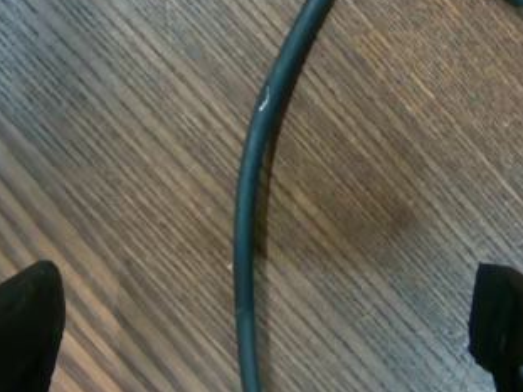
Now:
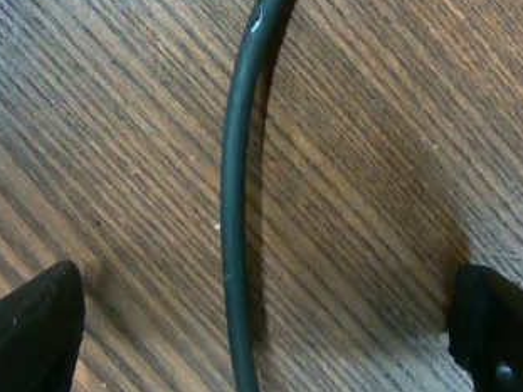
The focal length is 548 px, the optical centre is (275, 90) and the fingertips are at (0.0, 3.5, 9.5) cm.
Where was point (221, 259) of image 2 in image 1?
[232, 292]
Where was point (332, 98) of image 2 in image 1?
[325, 161]
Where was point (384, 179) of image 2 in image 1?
[368, 228]
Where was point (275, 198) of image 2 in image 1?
[278, 244]
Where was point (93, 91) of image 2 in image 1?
[127, 154]
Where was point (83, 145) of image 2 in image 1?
[118, 198]
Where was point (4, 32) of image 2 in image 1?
[54, 105]
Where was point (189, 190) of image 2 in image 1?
[206, 237]
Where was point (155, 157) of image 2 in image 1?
[178, 208]
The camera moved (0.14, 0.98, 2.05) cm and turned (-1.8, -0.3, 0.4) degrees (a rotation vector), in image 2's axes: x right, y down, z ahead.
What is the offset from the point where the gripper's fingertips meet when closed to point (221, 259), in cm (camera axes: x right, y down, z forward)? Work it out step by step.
Match in image 1: (232, 292)
Lens distortion: small
Without the rotation = (232, 292) rotated by (1.8, 0.3, -0.4) degrees = (237, 273)
Shift in x = 237 - 221 = 16 px
Pixels from centre = 237 - 275 = -38 px
Depth = (focal length · move right - pixels from centre · move ahead) / shift = (548 · 0.14 - (-38) · 2.05) / 16 = (76.72 - (-77.9)) / 16 = 154.62 / 16 = 9.7 cm
Right of the camera = (x - centre x) · depth / focal length = (221 - 275) · 9.7 / 548 = -1.0 cm
Down from the camera = (y - centre y) · depth / focal length = (259 - 90) · 9.7 / 548 = 3.0 cm
From the fingertips = (right, down, depth) - fingertips = (-1.0, 3.0, 9.7) - (0.0, 3.5, 9.5) = (-1.0, -0.5, 0.2) cm
Between the fingers? yes
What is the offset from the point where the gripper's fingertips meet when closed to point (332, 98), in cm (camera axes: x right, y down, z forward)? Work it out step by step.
Match in image 1: (325, 161)
Lens distortion: small
Without the rotation = (325, 161) rotated by (1.8, 0.3, -0.4) degrees = (328, 143)
Shift in y = 143 - 98 = 45 px
Pixels from centre = 143 - 90 = 53 px
Depth = (focal length · move down - pixels from centre · move ahead) / shift = (548 · 0.98 - 53 · 2.05) / 45 = (537.04 - 108.65) / 45 = 428.39 / 45 = 9.5 cm
Right of the camera = (x - centre x) · depth / focal length = (332 - 275) · 9.5 / 548 = 1.0 cm
Down from the camera = (y - centre y) · depth / focal length = (98 - 90) · 9.5 / 548 = 0.1 cm
From the fingertips = (right, down, depth) - fingertips = (1.0, 0.1, 9.5) - (0.0, 3.5, 9.5) = (1.0, -3.4, 0.0) cm
Between the fingers? no
